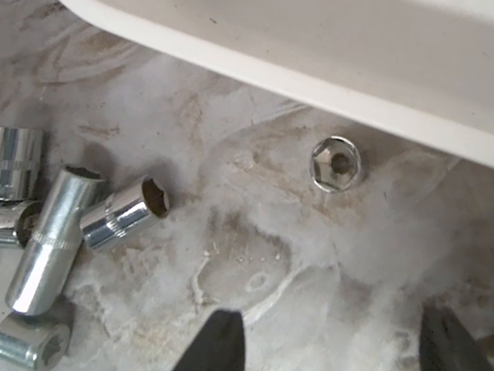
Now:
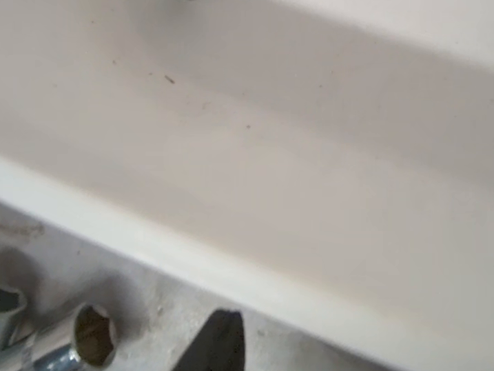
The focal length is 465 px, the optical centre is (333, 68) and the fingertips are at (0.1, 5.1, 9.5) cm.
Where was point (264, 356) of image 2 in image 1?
[274, 220]
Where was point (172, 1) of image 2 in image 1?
out of view
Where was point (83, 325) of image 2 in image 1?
[147, 188]
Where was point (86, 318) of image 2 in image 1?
[149, 184]
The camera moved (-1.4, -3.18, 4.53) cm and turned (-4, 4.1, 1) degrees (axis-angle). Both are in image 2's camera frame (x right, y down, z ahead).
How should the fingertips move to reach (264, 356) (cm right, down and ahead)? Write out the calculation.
Same point in image 1: (274, 220)
Lens distortion: small
Without the rotation = (274, 220) rotated by (4, -4.1, -1) degrees = (244, 188)
Shift in y = 188 - 356 = -168 px
Pixels from centre = 188 - 68 = 120 px
Depth = (focal length × move down - pixels from centre × move ahead) / shift = (465 × (-3.18) - 120 × 4.53) / (-168) = (-1478.7 - 543.6) / (-168) = -2022.3 / (-168) = 12.0 cm
Right of the camera ≈ -1.8 cm
Down from the camera ≈ 7.0 cm
From the fingertips = (right, down, depth) - fingertips = (-1.8, 7.0, 12.0) - (0.1, 5.1, 9.5) = (-1.9, 1.9, 2.5) cm
Between the fingers? no
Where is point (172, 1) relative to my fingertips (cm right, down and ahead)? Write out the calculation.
Same point in image 1: out of view, so can't triangulate
Depth by eye ≈ 13.3 cm
Right of the camera = (x - centre x) × depth / focal length = (172 - 333) × 13.3 / 465 = -4.6 cm
Down from the camera = (y - centre y) × depth / focal length = (1 - 68) × 13.3 / 465 = -1.9 cm
From the fingertips = (right, down, depth) - fingertips = (-4.6, -1.9, 13.3) - (0.1, 5.1, 9.5) = (-4.7, -7.0, 3.8) cm
Between the fingers? no
